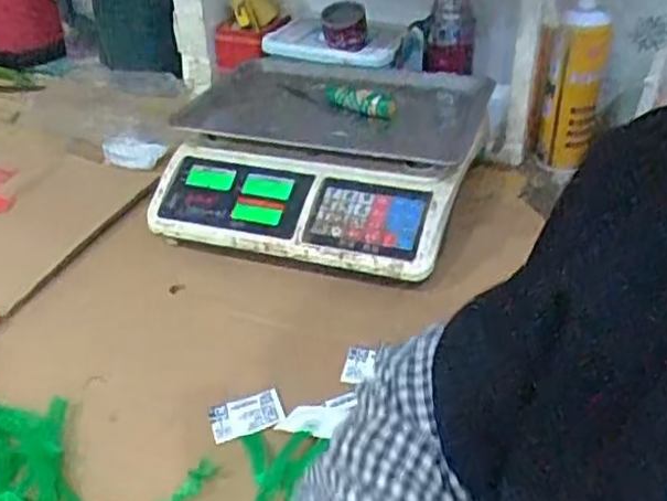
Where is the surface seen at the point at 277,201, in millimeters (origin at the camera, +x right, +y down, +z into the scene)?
(-62, -54, 817)

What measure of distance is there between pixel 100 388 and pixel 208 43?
0.737m

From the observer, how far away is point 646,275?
364mm

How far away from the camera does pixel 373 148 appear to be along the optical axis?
841 mm

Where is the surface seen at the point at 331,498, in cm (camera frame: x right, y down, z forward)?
(-0.1, 11.7, 35.3)

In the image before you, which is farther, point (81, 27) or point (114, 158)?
point (81, 27)

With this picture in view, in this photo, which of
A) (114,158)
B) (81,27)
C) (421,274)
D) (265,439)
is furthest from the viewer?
(81,27)

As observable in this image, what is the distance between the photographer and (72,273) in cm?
79.5

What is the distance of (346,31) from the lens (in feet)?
3.528

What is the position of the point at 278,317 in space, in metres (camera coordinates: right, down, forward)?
(-0.056, 0.068, 0.761)

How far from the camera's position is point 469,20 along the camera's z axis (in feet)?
3.359

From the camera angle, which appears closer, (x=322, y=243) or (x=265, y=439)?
(x=265, y=439)

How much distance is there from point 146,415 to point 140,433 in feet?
0.052

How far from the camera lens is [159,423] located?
25.25 inches

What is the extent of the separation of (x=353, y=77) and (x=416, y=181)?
0.253 m

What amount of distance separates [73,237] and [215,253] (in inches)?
11.98

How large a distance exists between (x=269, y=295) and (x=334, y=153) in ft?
0.586

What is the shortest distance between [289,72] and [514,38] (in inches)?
11.61

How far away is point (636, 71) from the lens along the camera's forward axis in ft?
3.383

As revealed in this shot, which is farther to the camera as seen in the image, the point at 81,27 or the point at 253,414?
the point at 81,27

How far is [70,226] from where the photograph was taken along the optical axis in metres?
0.989

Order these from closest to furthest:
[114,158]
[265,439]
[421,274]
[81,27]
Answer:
[265,439], [421,274], [114,158], [81,27]

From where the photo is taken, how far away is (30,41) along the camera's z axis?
1140 millimetres
